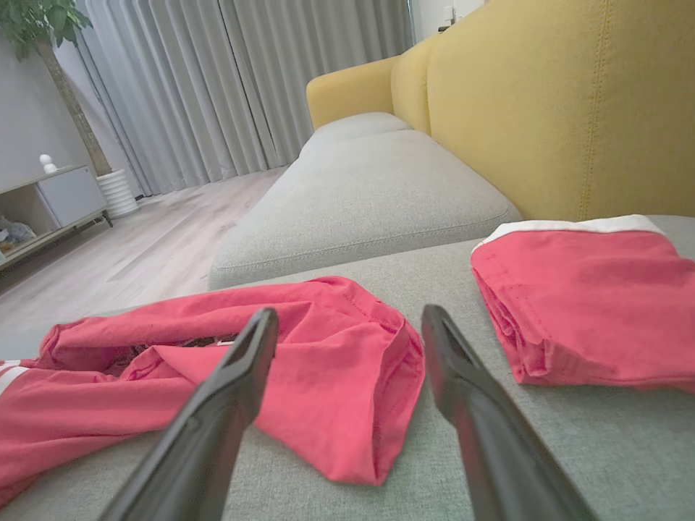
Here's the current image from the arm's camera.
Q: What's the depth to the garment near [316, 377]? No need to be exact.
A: 22 centimetres.
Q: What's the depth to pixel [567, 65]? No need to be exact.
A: 49 centimetres.
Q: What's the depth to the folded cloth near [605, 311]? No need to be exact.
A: 19 centimetres.
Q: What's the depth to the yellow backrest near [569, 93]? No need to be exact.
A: 50 centimetres.
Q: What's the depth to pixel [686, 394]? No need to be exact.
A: 18 centimetres.
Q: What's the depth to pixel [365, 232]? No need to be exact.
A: 59 centimetres.
